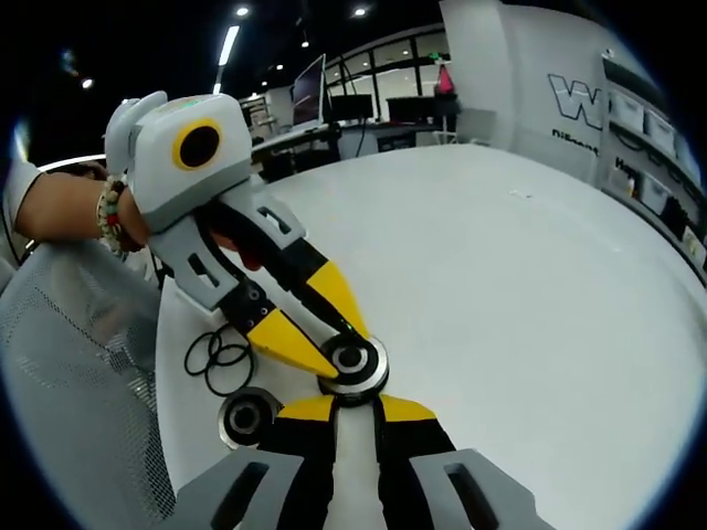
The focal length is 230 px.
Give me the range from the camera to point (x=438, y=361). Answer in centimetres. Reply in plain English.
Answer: In this image, the depth of point (x=438, y=361) is roughly 13.5 centimetres.
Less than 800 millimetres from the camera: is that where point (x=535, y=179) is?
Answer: Yes
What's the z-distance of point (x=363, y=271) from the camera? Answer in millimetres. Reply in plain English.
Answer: Along the camera's viewing axis, point (x=363, y=271) is 212 millimetres out.
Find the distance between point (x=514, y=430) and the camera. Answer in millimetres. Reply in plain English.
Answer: The depth of point (x=514, y=430) is 90 millimetres.
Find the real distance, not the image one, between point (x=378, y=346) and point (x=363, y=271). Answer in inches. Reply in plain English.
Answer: The actual distance between point (x=378, y=346) and point (x=363, y=271) is close to 3.8 inches.
